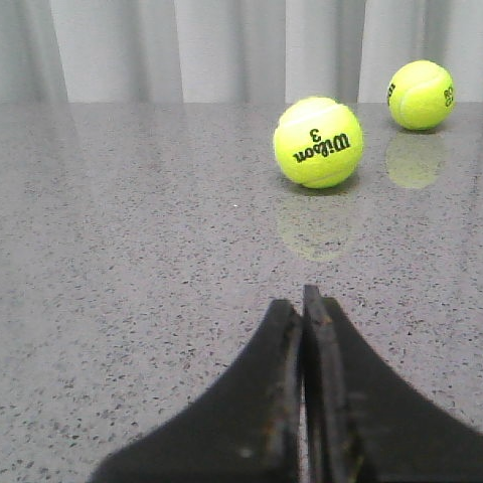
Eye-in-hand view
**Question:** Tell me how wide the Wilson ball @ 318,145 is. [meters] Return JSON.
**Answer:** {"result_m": 0.067}

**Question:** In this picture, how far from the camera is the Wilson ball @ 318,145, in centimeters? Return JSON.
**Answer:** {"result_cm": 35.7}

